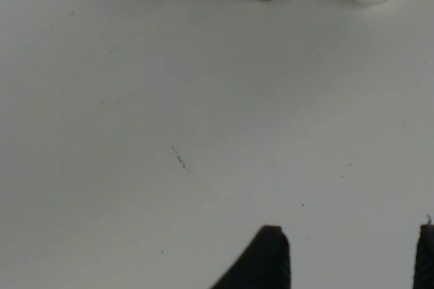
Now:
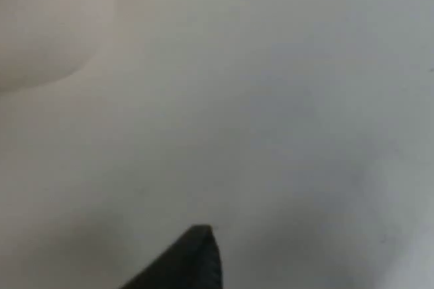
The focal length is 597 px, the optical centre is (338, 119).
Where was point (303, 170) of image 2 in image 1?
out of view
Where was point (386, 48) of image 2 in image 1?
out of view
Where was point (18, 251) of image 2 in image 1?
[358, 59]
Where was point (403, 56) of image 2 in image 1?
out of view
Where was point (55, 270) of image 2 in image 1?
[369, 67]
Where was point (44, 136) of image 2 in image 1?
[369, 25]
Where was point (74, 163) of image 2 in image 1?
[378, 35]
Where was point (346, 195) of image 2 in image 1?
out of view
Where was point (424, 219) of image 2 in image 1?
out of view
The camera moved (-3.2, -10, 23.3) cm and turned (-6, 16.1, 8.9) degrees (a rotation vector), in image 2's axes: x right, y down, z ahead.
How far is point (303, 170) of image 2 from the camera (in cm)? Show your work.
Match in image 1: out of view, so can't triangulate
Depth by eye ~ 14.8 cm
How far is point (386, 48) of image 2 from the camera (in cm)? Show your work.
Match in image 1: out of view, so can't triangulate
Depth by eye ~ 16.3 cm
